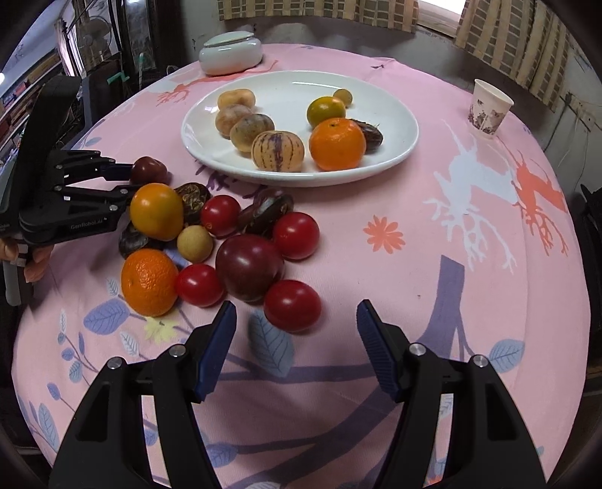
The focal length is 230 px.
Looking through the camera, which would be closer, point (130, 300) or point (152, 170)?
point (130, 300)

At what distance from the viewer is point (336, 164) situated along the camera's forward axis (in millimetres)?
170

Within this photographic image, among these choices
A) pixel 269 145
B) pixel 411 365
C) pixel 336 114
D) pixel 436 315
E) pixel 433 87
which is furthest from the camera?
pixel 433 87

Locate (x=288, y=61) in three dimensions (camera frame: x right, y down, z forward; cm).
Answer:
(-1.9, -38.4, 37.0)

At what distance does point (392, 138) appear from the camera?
21.5cm

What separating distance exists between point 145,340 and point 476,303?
0.24 m

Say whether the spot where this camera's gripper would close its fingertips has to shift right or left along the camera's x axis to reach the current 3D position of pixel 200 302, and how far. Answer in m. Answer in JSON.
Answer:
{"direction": "left", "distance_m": 0.061}

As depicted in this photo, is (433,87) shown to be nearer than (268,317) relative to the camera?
No

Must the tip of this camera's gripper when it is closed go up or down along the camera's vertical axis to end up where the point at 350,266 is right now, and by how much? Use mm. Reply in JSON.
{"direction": "up", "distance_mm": 23}

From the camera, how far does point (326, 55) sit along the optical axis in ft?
1.31

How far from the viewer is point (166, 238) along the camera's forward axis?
0.14 meters

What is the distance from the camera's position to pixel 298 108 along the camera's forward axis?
257 millimetres

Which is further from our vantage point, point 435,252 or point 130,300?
point 435,252

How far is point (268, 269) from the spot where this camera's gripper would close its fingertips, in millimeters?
30

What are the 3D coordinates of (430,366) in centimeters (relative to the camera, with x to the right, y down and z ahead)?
(4.6, 4.2, 6.3)

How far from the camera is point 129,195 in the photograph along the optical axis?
0.459 ft

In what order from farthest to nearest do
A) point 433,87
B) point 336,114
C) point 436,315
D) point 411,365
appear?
point 433,87, point 336,114, point 436,315, point 411,365

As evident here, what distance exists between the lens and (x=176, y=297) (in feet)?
0.44

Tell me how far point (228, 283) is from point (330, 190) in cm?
11.5

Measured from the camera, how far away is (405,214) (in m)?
0.18

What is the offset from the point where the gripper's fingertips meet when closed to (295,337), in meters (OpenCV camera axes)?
(-0.002, 0.020, 0.004)

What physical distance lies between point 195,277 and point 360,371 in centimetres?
11.4

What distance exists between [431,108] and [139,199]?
40.2 centimetres

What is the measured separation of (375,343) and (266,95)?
12.79 inches

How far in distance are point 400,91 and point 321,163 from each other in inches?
10.95

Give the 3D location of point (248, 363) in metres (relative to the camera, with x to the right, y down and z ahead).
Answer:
(-0.030, 0.071, 0.125)

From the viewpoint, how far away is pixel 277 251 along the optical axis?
136mm
